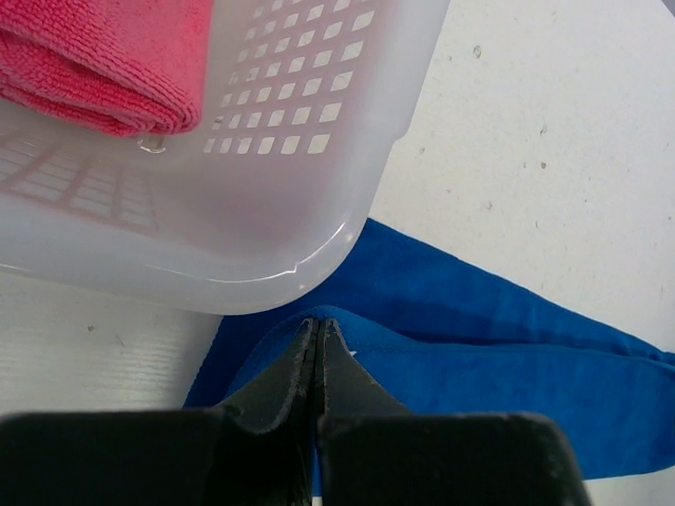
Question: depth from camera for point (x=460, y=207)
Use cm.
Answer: Its depth is about 28.2 cm.

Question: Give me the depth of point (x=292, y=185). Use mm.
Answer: Depth: 121 mm.

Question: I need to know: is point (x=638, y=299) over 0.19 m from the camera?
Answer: Yes

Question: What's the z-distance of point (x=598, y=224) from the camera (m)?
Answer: Roughly 0.379 m from the viewpoint.

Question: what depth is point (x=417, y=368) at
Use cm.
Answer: 27.3 cm, roughly.

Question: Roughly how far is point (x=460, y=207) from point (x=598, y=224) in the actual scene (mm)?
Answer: Around 184 mm, point to point.

